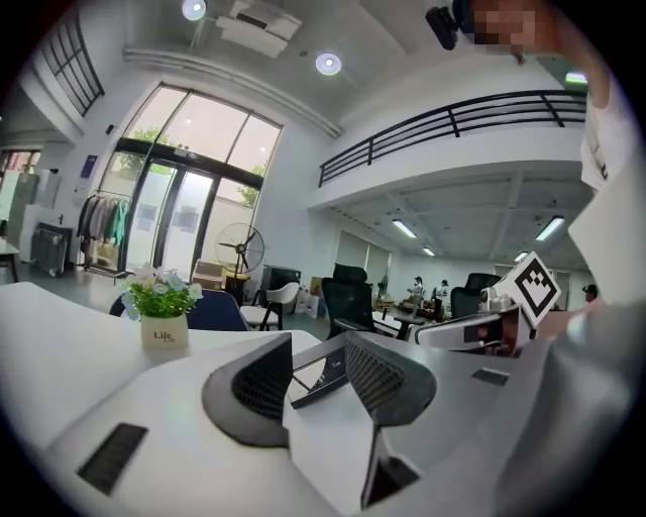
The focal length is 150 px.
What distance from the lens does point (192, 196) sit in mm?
2410

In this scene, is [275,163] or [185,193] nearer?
[185,193]

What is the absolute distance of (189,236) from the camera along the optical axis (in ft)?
8.046

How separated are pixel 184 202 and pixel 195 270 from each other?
4.651 feet

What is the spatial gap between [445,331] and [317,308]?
123.61 inches

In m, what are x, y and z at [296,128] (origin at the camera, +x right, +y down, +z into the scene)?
(-0.592, -3.456, 3.267)

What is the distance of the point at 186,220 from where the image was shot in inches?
94.11

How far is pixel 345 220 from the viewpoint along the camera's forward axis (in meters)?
4.417

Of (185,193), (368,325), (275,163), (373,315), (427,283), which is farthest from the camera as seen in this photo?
(427,283)

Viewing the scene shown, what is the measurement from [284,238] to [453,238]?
4.839 meters

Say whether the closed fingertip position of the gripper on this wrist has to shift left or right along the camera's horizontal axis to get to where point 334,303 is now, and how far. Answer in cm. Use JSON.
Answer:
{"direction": "right", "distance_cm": 11.6}

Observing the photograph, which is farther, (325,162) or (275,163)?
(325,162)

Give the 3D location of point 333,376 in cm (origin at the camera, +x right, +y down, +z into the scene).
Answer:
(2.8, 21.8, 24.5)

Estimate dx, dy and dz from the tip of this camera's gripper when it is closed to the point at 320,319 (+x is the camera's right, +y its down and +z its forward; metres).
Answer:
(0.026, 1.169, 2.886)

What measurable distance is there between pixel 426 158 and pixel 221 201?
3.697 m

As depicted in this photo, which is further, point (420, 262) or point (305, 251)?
point (420, 262)

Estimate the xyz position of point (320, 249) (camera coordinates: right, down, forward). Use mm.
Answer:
(42, -260, 3957)

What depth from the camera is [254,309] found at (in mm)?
1463

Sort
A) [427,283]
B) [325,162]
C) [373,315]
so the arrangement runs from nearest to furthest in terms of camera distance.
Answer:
[373,315] → [325,162] → [427,283]

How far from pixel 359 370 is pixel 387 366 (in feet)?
0.098

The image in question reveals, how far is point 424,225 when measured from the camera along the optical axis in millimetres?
3509

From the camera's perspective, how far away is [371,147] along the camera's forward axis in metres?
2.460

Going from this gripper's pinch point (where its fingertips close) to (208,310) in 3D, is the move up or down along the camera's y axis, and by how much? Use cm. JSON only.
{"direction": "down", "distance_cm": 14.4}

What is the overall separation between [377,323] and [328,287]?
1017mm

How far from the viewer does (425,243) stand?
471.9cm

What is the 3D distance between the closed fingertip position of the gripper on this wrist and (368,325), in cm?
128.0

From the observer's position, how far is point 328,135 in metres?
3.815
